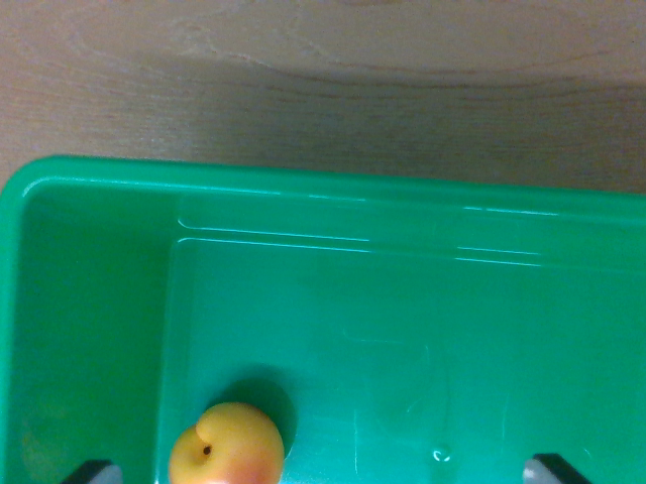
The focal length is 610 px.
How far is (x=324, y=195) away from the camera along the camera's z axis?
24.0 centimetres

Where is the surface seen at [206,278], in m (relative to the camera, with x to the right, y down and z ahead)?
(-0.073, 0.018, 0.371)

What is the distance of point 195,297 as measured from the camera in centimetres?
37.2

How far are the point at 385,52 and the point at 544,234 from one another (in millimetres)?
151

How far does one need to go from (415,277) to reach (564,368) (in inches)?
3.94

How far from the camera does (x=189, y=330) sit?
14.71 inches

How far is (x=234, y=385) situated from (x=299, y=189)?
6.92 inches

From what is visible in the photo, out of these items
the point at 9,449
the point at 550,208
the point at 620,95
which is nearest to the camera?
the point at 550,208

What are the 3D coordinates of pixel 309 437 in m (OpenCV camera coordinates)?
(-0.011, 0.113, 0.371)

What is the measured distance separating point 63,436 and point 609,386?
29.3cm

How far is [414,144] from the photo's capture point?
363mm

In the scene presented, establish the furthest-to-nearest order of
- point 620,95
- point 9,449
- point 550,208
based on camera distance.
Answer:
1. point 620,95
2. point 9,449
3. point 550,208

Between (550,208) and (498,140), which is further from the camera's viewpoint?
(498,140)

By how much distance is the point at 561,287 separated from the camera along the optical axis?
357 millimetres

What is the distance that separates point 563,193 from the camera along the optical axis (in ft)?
0.77

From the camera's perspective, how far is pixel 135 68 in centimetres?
37.2

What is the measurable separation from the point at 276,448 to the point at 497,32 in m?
0.27

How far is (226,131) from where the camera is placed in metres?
0.37

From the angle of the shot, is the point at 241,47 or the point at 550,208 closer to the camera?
the point at 550,208

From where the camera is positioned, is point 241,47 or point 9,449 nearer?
point 9,449

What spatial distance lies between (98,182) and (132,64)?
0.15 m

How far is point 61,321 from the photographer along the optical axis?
27.9 centimetres

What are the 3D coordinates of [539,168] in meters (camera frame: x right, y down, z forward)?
(0.123, -0.047, 0.359)
